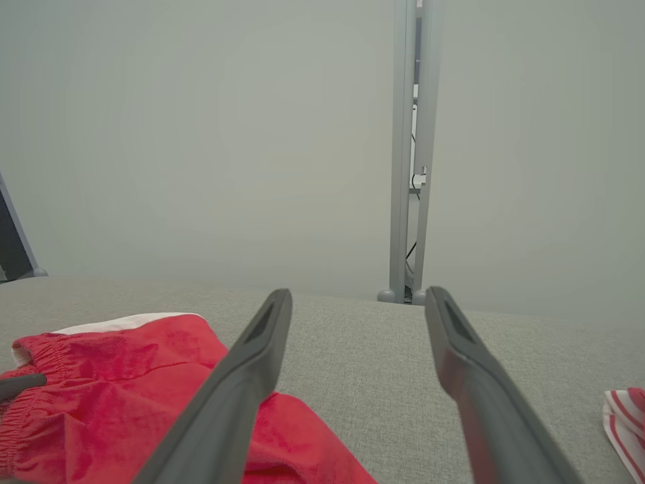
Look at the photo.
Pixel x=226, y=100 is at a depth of 67.3 centimeters.
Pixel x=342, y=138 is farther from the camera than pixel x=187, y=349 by 34.4 centimeters.
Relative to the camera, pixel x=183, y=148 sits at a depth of 73.1 centimeters.
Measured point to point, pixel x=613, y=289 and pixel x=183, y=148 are 90.5 centimeters apart.
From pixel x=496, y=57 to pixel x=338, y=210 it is 37.6 centimeters.
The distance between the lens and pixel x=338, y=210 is 68.5 centimeters.
